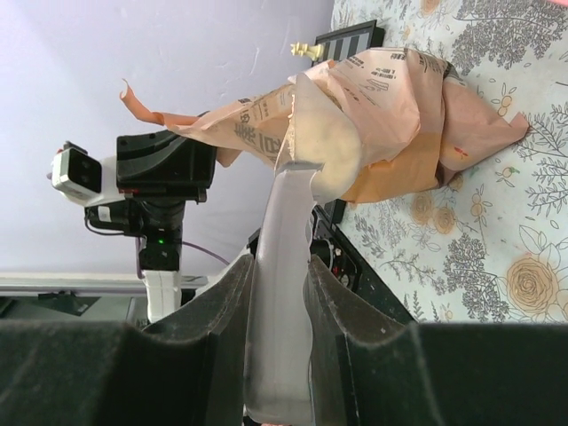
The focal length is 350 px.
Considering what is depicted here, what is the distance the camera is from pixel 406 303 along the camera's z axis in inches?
15.62

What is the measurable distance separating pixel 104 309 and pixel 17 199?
334 mm

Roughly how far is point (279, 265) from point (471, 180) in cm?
25.2

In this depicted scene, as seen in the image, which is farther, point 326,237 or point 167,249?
point 326,237

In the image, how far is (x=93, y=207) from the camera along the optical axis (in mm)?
428

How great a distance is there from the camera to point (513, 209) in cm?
26.8

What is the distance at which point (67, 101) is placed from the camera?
0.719 m

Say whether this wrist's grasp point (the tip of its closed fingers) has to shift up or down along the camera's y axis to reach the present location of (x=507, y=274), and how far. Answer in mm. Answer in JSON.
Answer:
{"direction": "down", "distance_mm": 26}

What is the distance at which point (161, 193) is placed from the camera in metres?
0.388

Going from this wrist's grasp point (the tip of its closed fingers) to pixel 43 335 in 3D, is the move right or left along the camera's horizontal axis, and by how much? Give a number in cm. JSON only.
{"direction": "left", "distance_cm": 2.2}

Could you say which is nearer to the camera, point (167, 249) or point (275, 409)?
point (275, 409)

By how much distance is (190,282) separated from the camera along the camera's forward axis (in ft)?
2.874

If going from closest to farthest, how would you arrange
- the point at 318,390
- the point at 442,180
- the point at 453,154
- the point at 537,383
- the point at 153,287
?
the point at 537,383
the point at 318,390
the point at 453,154
the point at 442,180
the point at 153,287

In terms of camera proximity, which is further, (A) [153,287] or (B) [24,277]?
(B) [24,277]

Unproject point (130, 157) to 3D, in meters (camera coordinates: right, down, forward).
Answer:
(-0.165, -0.064, 0.374)

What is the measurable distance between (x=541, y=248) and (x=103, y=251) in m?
0.873

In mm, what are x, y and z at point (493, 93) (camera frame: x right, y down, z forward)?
(178, -105, 293)

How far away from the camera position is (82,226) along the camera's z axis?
2.685 feet

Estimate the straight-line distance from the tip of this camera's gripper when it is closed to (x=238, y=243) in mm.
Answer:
778

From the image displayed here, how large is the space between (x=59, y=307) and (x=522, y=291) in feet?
3.089

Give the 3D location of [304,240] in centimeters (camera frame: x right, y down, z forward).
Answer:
(0.8, 0.9, 14.3)

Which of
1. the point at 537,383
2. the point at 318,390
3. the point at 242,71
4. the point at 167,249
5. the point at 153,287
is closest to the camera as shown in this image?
the point at 537,383

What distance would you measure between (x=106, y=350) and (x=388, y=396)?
0.110 ft

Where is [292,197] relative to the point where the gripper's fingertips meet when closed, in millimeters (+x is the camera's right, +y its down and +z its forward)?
(5, -28, 7)

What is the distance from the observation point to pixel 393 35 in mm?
464

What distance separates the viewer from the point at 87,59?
69.8 centimetres

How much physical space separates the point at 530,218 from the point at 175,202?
0.361 meters
